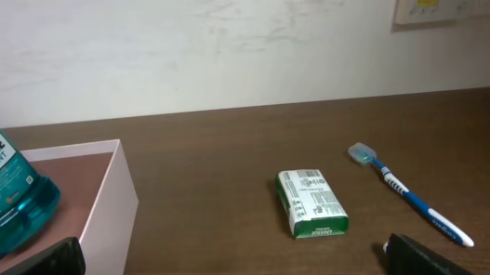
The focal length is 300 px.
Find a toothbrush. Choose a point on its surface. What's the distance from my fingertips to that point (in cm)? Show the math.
Where the fingertips would meet: at (226, 253), depth: about 9.5 cm
Toothbrush: at (363, 153), depth: about 42.1 cm
Ahead = object depth - fingertip depth = 42.1 - 9.5 = 32.6 cm
Right of the fingertips: about 19.1 cm
Down from the fingertips: about -2.0 cm
Distance = sqrt(ahead^2 + right^2 + down^2) = sqrt(32.6^2 + 19.1^2 + (-2.0)^2) = 37.8 cm
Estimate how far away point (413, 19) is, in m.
0.556
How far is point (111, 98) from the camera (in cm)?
61.2
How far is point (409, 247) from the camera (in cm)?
8.2
